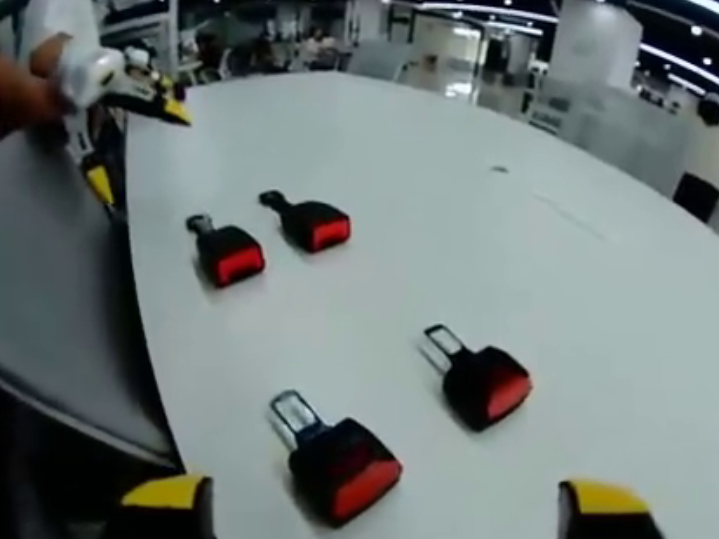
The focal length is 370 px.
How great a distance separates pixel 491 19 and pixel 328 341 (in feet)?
20.521

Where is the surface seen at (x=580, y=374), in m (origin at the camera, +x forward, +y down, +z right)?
(0.258, 0.082, 0.184)

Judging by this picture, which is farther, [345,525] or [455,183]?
[455,183]

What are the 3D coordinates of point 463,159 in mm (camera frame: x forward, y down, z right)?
(673, -218, 198)

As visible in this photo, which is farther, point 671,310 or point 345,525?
point 671,310

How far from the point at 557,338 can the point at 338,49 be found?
5902 mm

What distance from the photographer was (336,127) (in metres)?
0.783

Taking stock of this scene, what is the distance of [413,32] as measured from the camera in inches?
201.57

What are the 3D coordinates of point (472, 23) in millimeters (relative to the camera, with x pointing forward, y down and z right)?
(4730, -4019, 1724)

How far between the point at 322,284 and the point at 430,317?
0.100 meters

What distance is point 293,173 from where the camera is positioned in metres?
0.542

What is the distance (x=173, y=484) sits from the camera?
0.073 meters

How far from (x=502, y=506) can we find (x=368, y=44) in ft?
7.117

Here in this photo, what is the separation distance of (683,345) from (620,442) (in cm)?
20.4

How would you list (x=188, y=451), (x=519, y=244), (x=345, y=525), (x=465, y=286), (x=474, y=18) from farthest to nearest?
(x=474, y=18) > (x=519, y=244) > (x=465, y=286) > (x=188, y=451) > (x=345, y=525)

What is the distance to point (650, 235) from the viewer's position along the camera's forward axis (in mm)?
524

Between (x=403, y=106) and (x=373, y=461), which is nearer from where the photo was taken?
(x=373, y=461)

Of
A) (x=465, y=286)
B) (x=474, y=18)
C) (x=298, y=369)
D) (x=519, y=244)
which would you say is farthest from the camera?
(x=474, y=18)

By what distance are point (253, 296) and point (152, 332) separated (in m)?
0.094

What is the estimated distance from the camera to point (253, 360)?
9.98 inches

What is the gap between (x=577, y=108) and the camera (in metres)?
1.152

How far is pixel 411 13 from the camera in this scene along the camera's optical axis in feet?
16.500

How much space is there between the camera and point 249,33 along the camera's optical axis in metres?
4.449
